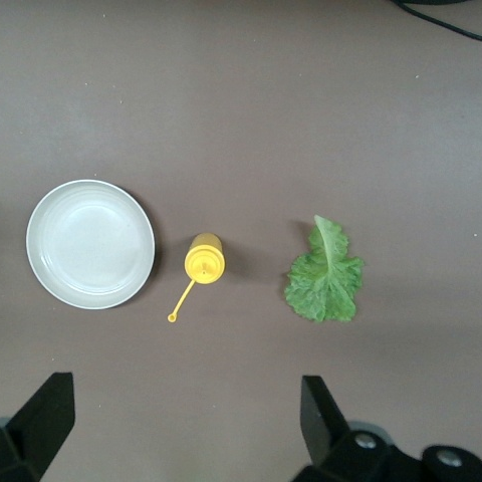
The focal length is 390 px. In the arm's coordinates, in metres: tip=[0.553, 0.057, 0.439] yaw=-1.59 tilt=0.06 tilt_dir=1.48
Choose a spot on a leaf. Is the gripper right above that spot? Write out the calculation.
Leaf: at (324, 276)
Spot straight below the gripper: (218, 266)
Gap right in the picture ≈ 0.153 m
Gap up in the picture ≈ -0.038 m
Picture right, in the arm's axes = (cos(yaw), sin(yaw)) = (cos(-1.59), sin(-1.59)) = (-0.019, -1.000)
Picture up, in the arm's axes = (-sin(yaw), cos(yaw)) = (1.000, -0.019)
Move = gap right × picture right + gap up × picture up = 0.153 × (-0.019, -1.000) + (-0.038) × (1.000, -0.019) = (-0.041, -0.152) m
Target = tip + move = (0.553, 0.057) + (-0.041, -0.152) = (0.512, -0.095) m
Distance to move = √((-0.041)² + (-0.152)²) = 0.157 m
Lined up (within 0.02 m)? 0.157 ≥ 0.02, so no
